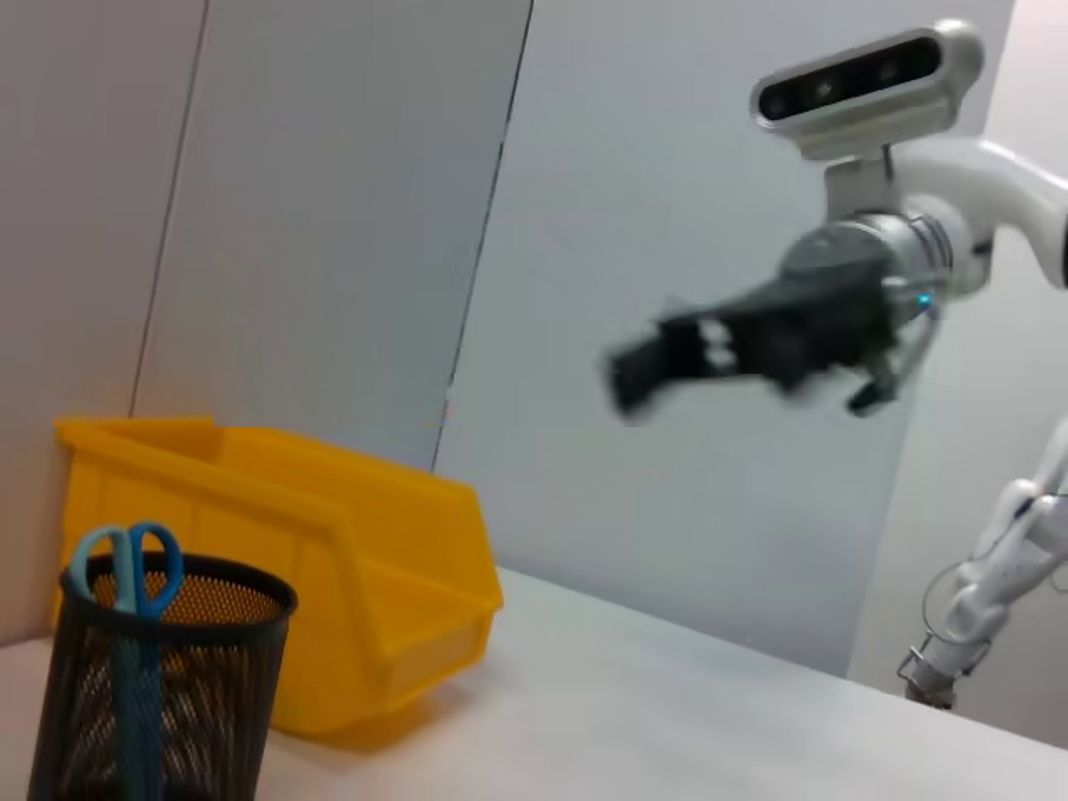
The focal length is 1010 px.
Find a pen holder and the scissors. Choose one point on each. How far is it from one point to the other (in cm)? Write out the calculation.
Pen holder: pixel (157, 705), depth ≈ 34.1 cm
Scissors: pixel (136, 659), depth ≈ 33.5 cm
Difference in the image plane ≈ 1.7 cm
Depth difference = 34.1 − 33.5 = 0.6 cm
Straight-line distance = √(difference in the image plane² + depth difference²) = √(1.7² + 0.6²) = 1.8 cm
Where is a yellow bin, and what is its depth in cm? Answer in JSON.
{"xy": [379, 543], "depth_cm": 61.7}
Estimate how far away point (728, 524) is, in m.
0.88
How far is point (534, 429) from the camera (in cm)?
93.9
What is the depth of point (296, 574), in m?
0.49
